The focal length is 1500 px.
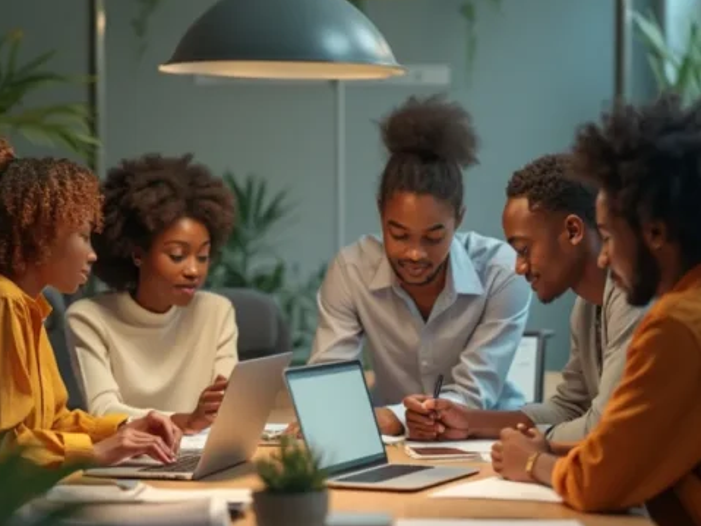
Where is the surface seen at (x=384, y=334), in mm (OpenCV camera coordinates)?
(80, 171, 3593)

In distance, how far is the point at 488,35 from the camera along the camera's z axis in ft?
23.7

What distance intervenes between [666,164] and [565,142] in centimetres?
509

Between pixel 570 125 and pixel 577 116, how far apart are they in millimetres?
56

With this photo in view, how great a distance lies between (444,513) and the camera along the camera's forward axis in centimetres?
218

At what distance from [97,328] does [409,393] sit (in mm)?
762

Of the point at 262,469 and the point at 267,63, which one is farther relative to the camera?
the point at 267,63

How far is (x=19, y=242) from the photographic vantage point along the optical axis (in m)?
2.63

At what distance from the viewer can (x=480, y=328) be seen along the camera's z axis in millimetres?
3483

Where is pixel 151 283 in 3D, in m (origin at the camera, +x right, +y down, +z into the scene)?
(-0.46, 0.05, 3.44)

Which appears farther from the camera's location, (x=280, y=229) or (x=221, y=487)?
(x=280, y=229)

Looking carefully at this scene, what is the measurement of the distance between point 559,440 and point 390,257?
878 millimetres

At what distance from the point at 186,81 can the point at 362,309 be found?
3792mm

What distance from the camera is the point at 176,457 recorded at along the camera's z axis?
8.84ft

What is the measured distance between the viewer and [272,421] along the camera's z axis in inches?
132

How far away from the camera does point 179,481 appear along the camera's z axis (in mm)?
2501

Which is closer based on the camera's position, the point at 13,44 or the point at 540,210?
the point at 540,210

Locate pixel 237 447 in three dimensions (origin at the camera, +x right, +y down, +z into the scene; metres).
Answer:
(-0.20, 0.32, 2.65)

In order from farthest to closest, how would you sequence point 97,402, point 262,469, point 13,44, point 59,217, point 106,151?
point 106,151 > point 13,44 > point 97,402 > point 59,217 > point 262,469

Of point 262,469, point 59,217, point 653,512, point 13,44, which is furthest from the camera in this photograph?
point 13,44

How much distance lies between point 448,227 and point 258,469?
173 cm

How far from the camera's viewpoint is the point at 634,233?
2.21 metres

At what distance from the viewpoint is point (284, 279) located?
7174 mm
